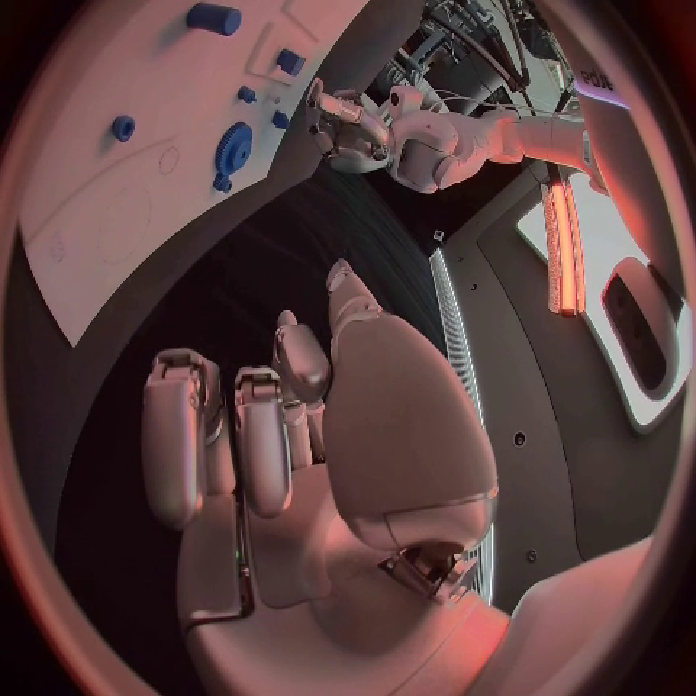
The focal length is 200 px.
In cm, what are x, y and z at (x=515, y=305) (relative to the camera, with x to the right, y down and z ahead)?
(148.3, -29.0, 127.0)

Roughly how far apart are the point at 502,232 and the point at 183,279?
8.730 feet

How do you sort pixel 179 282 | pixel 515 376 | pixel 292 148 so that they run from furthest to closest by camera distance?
1. pixel 515 376
2. pixel 292 148
3. pixel 179 282

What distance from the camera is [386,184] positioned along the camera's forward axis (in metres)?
2.165

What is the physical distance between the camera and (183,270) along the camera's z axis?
263mm

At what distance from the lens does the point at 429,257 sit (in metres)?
2.542

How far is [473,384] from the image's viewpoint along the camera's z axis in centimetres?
136.2

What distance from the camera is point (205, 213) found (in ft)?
0.801

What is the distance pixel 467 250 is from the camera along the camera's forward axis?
1984 mm

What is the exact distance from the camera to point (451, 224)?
7.450ft

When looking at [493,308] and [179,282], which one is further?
[493,308]

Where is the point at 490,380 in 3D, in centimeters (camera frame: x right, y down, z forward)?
(115.1, 20.6, 125.0)

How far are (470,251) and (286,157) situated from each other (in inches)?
91.88

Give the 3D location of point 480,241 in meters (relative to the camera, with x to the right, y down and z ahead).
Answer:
(1.647, -1.011, 1.853)

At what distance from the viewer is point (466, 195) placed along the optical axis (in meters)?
2.013

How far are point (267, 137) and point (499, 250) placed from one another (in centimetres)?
231.4

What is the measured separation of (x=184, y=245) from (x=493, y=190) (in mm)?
3248

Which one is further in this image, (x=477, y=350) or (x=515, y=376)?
(x=477, y=350)

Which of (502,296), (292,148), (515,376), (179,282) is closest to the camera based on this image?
(179,282)

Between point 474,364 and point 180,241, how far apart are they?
5.975 feet

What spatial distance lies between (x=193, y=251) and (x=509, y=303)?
2.030 metres

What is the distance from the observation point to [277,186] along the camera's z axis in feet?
1.510

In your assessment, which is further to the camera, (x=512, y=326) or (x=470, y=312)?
(x=470, y=312)
